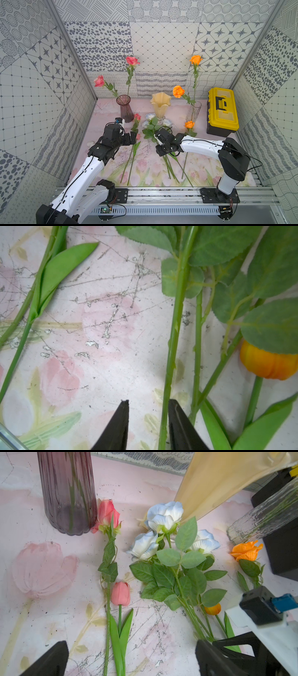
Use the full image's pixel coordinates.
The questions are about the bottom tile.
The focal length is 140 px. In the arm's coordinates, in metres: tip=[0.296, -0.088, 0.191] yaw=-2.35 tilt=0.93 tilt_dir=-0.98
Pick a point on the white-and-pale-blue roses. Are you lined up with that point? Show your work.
White-and-pale-blue roses: at (164, 515)
Where the gripper would land if lowered straight down: (107, 643)
Gap right in the picture ≈ 0.082 m
Gap up in the picture ≈ 0.203 m
Picture right, in the arm's axes = (cos(yaw), sin(yaw)) = (cos(-2.35), sin(-2.35)) = (-0.703, -0.711)
Picture up, in the arm's axes = (-sin(yaw), cos(yaw)) = (0.711, -0.703)
Move = gap right * picture right + gap up * picture up = 0.082 * (-0.703, -0.711) + 0.203 * (0.711, -0.703) = (0.087, -0.201) m
Goal = tip + move = (0.296, -0.088) + (0.087, -0.201) = (0.383, -0.289) m
Length of the move = sqrt(0.087^2 + (-0.201)^2) = 0.219 m
Lined up (within 0.02 m)? 0.219 >= 0.02, so no
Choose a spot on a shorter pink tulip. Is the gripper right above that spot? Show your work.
Shorter pink tulip: at (120, 592)
Where the gripper would land if lowered straight down: (107, 643)
Gap right in the picture ≈ 0.015 m
Gap up in the picture ≈ 0.078 m
Picture right, in the arm's axes = (cos(yaw), sin(yaw)) = (cos(-2.35), sin(-2.35)) = (-0.703, -0.711)
Picture up, in the arm's axes = (-sin(yaw), cos(yaw)) = (0.711, -0.703)
Move = gap right * picture right + gap up * picture up = 0.015 * (-0.703, -0.711) + 0.078 * (0.711, -0.703) = (0.045, -0.065) m
Goal = tip + move = (0.296, -0.088) + (0.045, -0.065) = (0.341, -0.153) m
Length of the move = sqrt(0.045^2 + (-0.065)^2) = 0.079 m
Lined up (within 0.02 m)? 0.079 >= 0.02, so no
